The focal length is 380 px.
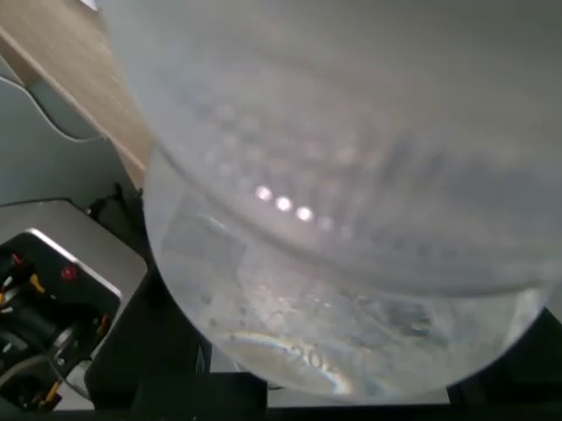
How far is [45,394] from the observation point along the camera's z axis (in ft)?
2.768

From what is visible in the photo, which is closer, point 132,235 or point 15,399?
point 15,399

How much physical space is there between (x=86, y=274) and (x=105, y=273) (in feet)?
0.134

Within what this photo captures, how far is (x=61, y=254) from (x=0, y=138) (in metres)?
0.448

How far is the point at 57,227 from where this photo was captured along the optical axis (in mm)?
845

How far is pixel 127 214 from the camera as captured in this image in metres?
1.058

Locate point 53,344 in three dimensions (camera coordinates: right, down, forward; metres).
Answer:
(-0.508, 0.300, 0.850)

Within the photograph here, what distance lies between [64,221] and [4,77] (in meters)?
0.540

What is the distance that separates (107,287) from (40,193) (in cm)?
38.4

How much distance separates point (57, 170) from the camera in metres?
1.050

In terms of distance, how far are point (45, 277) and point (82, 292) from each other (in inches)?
3.46

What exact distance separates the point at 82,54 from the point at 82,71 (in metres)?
0.022

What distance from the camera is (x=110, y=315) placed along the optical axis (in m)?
0.864

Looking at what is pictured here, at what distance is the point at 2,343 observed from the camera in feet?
2.648

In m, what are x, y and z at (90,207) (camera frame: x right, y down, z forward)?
(-0.469, -0.007, 0.942)

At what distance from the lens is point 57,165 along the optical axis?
1.052 metres

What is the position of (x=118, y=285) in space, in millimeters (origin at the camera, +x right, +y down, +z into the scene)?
(-363, 170, 858)

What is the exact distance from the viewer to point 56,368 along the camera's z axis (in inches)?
33.01

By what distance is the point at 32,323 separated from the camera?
84.7cm
